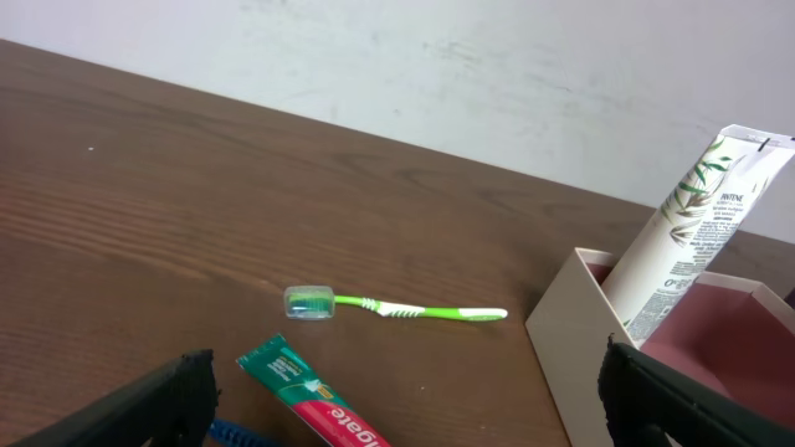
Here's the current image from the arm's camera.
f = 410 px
Q1. If you cut the picture in two and binned the half with the red-green toothpaste tube at <271, 361>, which half, right or left, did you bin?
A1. left

Q2. Nudging the red-green toothpaste tube at <271, 361> sideways with fingers on its right side in the camera's view: toward the gripper or away from the gripper?
A2. away from the gripper

